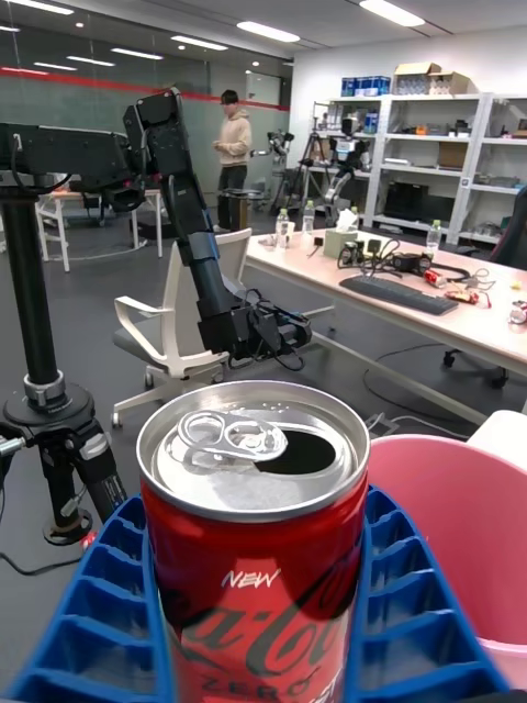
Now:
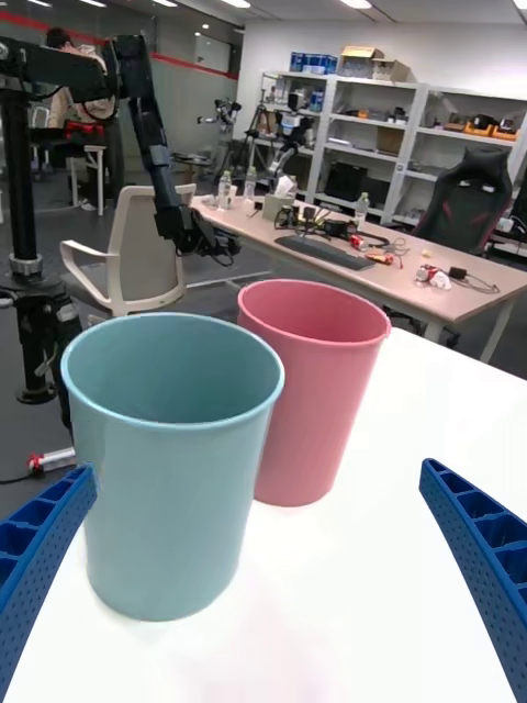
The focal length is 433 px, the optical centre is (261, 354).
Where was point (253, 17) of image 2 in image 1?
[302, 48]
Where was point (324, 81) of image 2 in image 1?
[378, 103]
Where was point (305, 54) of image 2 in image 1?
[357, 78]
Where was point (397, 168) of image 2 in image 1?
[462, 183]
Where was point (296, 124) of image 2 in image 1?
[352, 149]
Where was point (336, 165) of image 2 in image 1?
[394, 185]
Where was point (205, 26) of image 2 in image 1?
[256, 64]
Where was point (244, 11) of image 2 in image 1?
[293, 45]
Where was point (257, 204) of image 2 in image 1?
[317, 240]
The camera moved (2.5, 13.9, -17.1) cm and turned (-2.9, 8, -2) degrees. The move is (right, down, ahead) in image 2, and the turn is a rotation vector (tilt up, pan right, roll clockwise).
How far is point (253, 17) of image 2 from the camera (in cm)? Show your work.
Same point in image 1: (302, 48)
Lens distortion: small
With the camera's turn undone = (302, 48) rotated by (2.9, -8, 2) degrees = (253, 16)
Disparity in y = 16 - 17 = -1 px, too small to triangulate
Depth by eye ≈ 713.8 cm
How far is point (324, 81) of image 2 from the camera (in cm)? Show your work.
Same point in image 1: (378, 103)
Lens distortion: small
With the camera's turn undone = (378, 103) rotated by (2.9, -8, 2) degrees = (327, 84)
Disparity in x = 327 - 324 = 3 px, too small to triangulate
Depth by eye ≈ 676.2 cm
